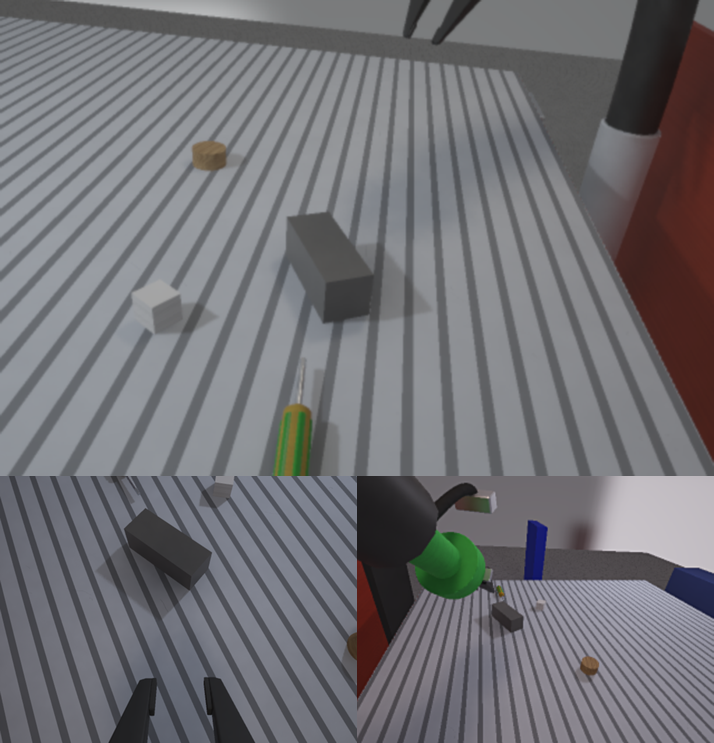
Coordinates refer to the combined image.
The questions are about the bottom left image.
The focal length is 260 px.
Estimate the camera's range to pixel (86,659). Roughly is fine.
Depth: 12 inches.
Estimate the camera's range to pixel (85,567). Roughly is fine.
Depth: 14 inches.
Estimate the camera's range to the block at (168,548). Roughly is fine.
Depth: 13 inches.
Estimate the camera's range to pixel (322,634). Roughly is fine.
Depth: 13 inches.
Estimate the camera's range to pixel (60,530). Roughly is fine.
Depth: 15 inches.
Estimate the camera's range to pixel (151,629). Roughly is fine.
Depth: 13 inches.
